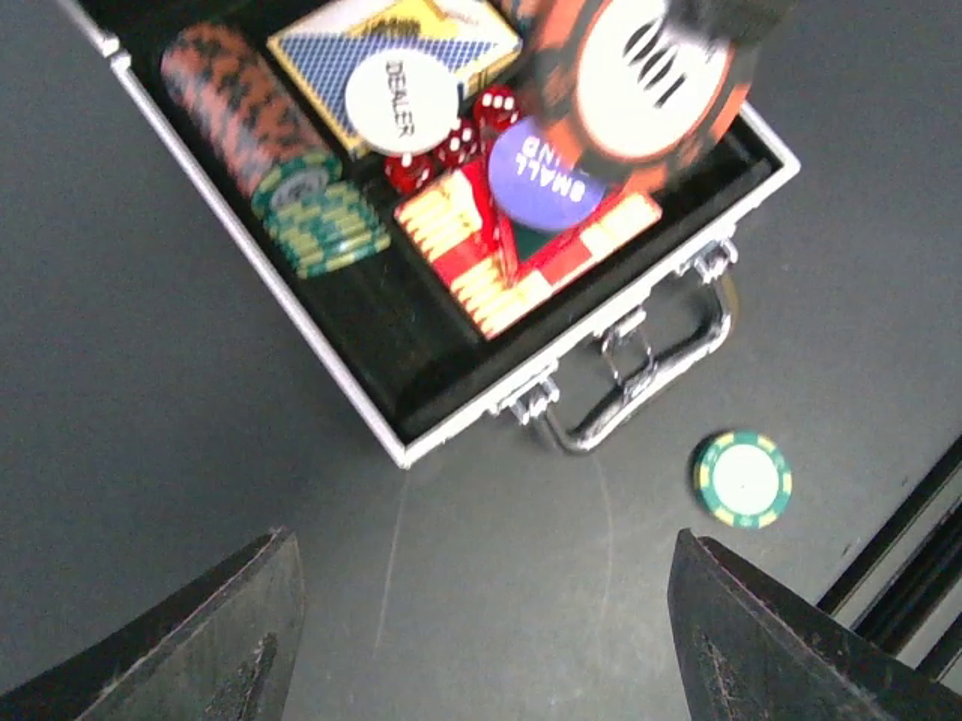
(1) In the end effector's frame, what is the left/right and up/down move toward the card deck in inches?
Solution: 2.7 in left, 3.6 in up.
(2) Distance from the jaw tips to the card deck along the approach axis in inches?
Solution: About 8.5 in.
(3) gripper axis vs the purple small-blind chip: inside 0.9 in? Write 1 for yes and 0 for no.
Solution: 0
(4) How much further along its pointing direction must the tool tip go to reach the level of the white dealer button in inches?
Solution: About 7.7 in.
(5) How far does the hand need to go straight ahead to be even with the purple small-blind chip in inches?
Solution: About 6.6 in.
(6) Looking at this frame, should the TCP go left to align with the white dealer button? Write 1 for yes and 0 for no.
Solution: 1
